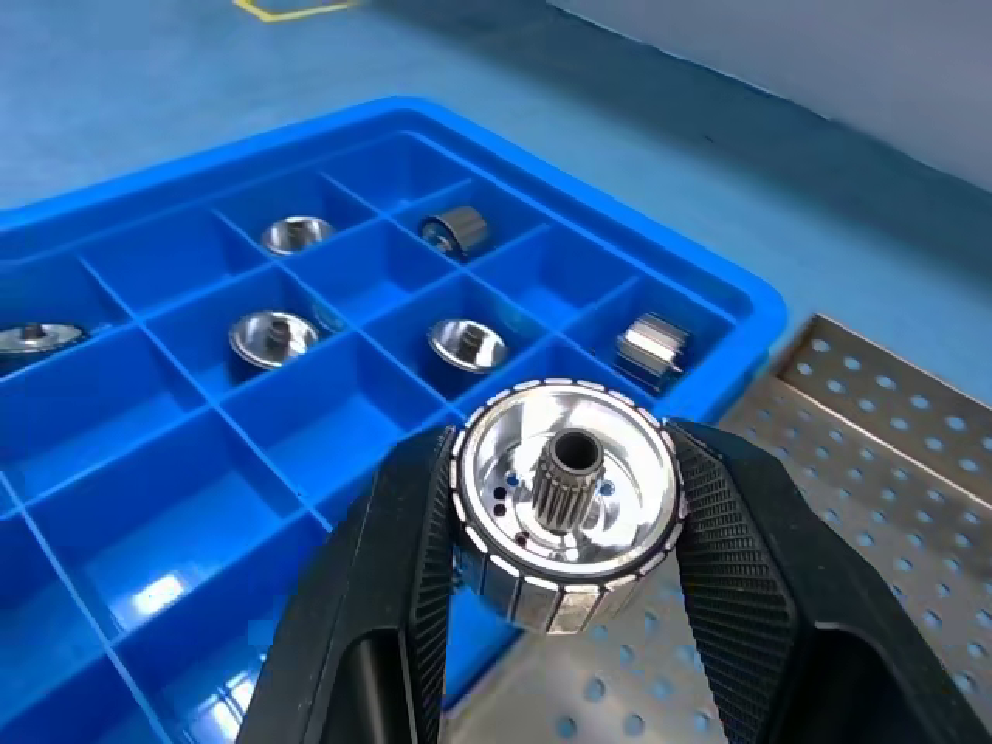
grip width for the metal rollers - 3.2 cm
